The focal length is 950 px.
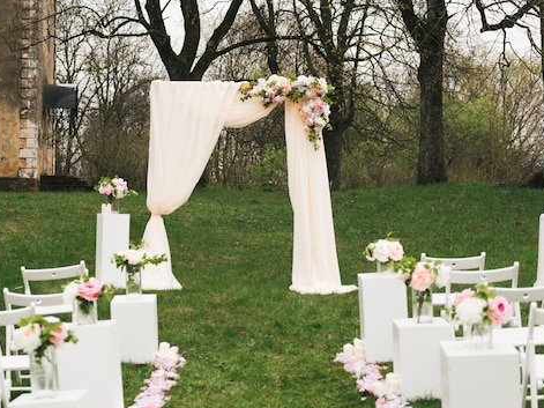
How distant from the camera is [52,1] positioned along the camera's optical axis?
29.8 metres

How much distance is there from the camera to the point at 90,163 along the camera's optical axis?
25.9 meters

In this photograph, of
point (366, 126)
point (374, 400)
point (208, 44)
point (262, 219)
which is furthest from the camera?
point (366, 126)

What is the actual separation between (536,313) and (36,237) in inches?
499

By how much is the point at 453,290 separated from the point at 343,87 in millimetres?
10555

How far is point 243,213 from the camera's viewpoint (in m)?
20.1

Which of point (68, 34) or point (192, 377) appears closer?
point (192, 377)

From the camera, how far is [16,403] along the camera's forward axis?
4897 millimetres

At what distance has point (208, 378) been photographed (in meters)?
7.81

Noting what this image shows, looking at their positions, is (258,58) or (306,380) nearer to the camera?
(306,380)

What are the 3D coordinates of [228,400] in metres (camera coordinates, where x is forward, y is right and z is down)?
(7.10, -0.33, 1.47)

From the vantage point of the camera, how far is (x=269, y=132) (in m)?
28.1

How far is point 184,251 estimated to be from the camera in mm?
16167

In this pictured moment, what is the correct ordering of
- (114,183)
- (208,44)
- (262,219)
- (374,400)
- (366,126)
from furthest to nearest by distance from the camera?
(366,126) > (208,44) > (262,219) > (114,183) > (374,400)

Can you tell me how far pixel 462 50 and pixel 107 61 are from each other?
628 inches

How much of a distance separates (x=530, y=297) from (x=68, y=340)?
10.3ft

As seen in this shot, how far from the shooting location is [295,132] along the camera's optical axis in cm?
1294

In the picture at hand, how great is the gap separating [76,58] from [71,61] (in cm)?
30

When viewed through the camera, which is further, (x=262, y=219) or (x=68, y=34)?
(x=68, y=34)

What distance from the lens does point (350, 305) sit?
36.8ft

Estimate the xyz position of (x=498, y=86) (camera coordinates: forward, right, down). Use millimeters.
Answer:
(37055, 8774, -4571)

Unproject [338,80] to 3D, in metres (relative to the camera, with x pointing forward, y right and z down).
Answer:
(22.24, 1.57, -2.89)

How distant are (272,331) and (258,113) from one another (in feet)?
13.4
